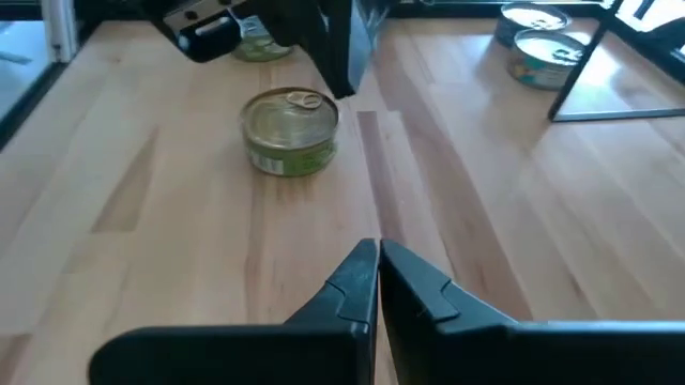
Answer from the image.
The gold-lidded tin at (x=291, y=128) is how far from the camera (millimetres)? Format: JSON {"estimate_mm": 287}
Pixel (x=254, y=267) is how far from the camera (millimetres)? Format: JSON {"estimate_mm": 238}
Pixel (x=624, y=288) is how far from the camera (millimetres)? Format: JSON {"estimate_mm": 241}
